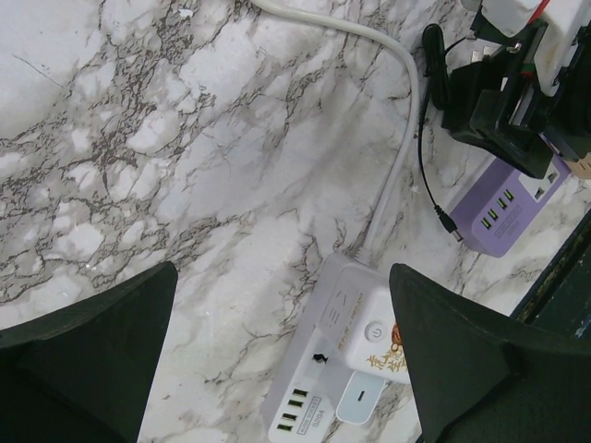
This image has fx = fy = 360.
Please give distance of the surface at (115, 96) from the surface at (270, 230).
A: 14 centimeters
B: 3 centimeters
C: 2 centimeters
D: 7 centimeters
A: 14 centimeters
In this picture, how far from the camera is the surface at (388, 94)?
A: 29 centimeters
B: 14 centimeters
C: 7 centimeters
A: 29 centimeters
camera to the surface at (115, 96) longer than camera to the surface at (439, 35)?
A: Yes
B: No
B: No
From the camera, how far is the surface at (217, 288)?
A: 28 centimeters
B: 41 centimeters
A: 28 centimeters
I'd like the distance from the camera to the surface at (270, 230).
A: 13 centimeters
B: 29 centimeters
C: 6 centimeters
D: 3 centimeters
B: 29 centimeters
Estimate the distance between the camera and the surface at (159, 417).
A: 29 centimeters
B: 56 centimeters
A: 29 centimeters
